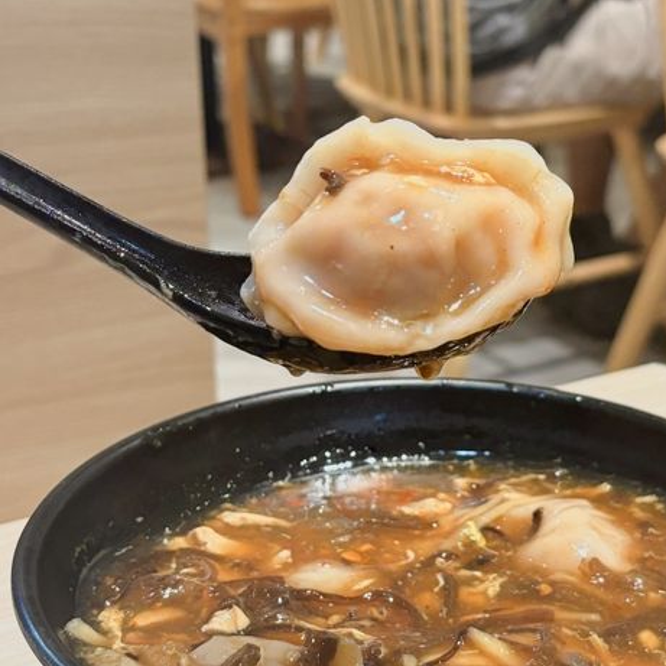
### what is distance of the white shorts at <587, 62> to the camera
Approx. 268.0 centimetres

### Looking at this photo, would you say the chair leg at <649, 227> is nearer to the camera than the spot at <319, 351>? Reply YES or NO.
NO

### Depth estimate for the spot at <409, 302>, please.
Approx. 133.6 centimetres

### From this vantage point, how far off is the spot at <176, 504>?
Approx. 145.4 centimetres

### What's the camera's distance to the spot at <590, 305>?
Approx. 313.4 centimetres

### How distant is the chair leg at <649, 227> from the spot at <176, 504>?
Approx. 154.5 centimetres

